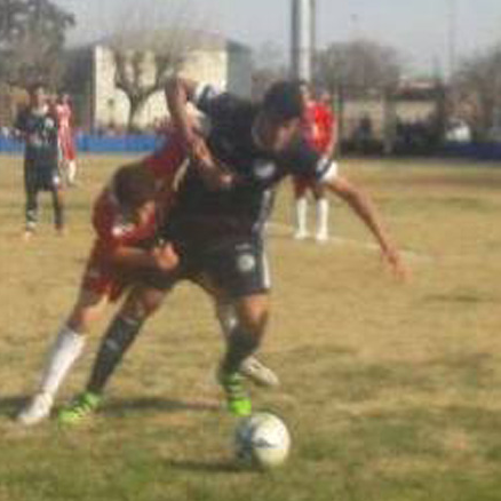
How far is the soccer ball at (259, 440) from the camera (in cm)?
760.9
